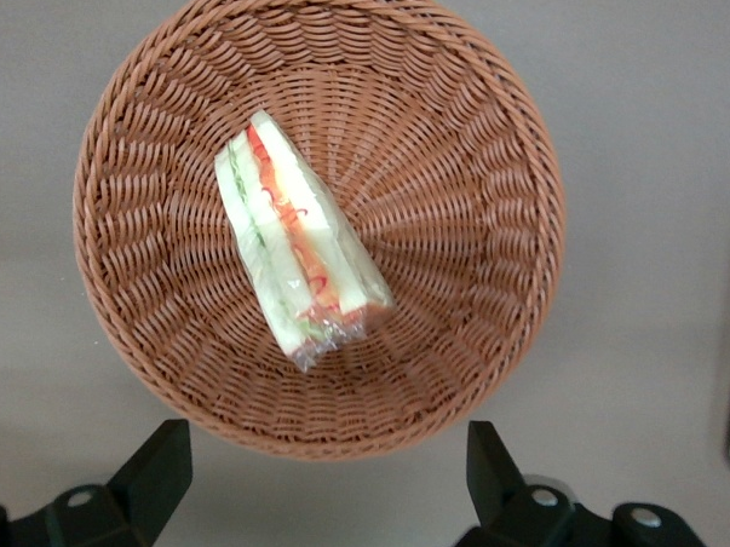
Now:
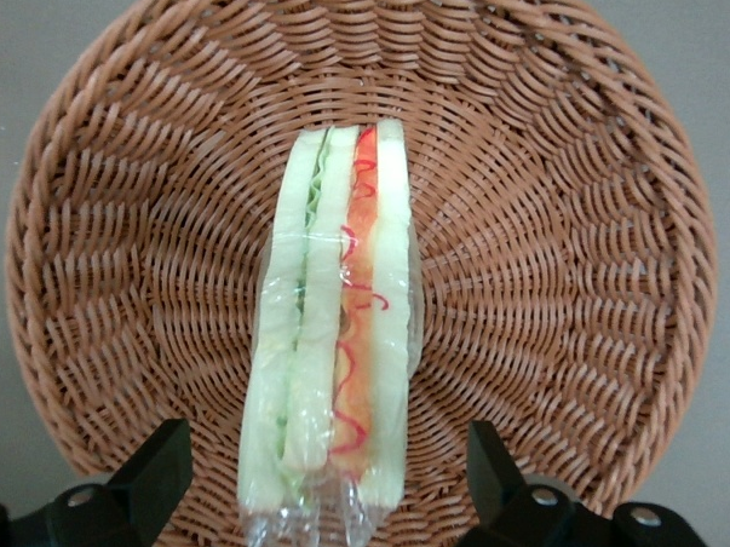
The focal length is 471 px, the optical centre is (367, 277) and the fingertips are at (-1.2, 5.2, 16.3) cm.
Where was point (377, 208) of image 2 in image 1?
[273, 166]
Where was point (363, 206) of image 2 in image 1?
[266, 169]
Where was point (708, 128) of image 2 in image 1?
out of view
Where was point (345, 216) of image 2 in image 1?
[259, 181]
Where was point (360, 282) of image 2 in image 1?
[286, 210]
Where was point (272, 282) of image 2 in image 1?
[242, 242]
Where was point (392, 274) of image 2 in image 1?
[301, 193]
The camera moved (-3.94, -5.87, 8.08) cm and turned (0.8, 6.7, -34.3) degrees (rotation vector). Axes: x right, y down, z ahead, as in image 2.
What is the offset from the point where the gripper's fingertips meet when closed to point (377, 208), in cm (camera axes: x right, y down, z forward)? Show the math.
Same point in image 1: (273, 166)
Lens distortion: small
Corrected for the turn = (273, 166) rotated by (-0.8, -6.7, 34.3) degrees = (297, 120)
Shift in y = 120 - 208 = -88 px
Pixels from centre = 120 - 277 = -157 px
Depth = (focal length · move down - pixels from centre · move ahead) / shift = (471 · (-5.87) - (-157) · 8.08) / (-88) = (-2764.77 - (-1268.56)) / (-88) = -1496.21 / (-88) = 17.0 cm
Right of the camera = (x - centre x) · depth / focal length = (377 - 367) · 17.0 / 471 = 0.4 cm
Down from the camera = (y - centre y) · depth / focal length = (208 - 277) · 17.0 / 471 = -2.5 cm
From the fingertips = (right, down, depth) - fingertips = (0.4, -2.5, 17.0) - (-1.2, 5.2, 16.3) = (1.6, -7.7, 0.7) cm
Between the fingers? no
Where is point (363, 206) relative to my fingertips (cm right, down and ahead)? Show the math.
Same point in image 1: (266, 169)
Lens distortion: small
Corrected for the turn = (266, 169) rotated by (-0.8, -6.7, 34.3) degrees = (290, 118)
Shift in y = 118 - 206 = -88 px
Pixels from centre = 118 - 277 = -159 px
Depth = (focal length · move down - pixels from centre · move ahead) / shift = (471 · (-5.87) - (-159) · 8.08) / (-88) = (-2764.77 - (-1284.72)) / (-88) = -1480.05 / (-88) = 16.8 cm
Right of the camera = (x - centre x) · depth / focal length = (363 - 367) · 16.8 / 471 = -0.1 cm
Down from the camera = (y - centre y) · depth / focal length = (206 - 277) · 16.8 / 471 = -2.5 cm
From the fingertips = (right, down, depth) - fingertips = (-0.1, -2.5, 16.8) - (-1.2, 5.2, 16.3) = (1.1, -7.7, 0.5) cm
Between the fingers? no
